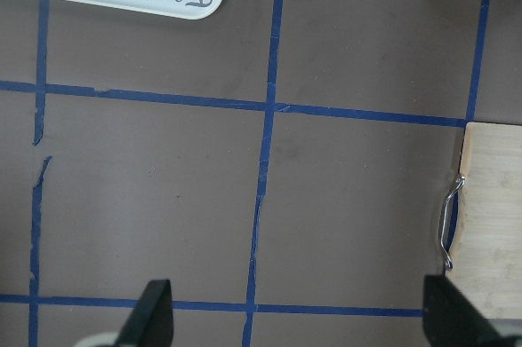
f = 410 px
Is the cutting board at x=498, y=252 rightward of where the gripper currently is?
yep

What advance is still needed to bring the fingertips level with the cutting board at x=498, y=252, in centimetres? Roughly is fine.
33

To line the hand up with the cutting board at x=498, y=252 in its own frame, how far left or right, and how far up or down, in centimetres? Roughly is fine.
27 right, 12 down

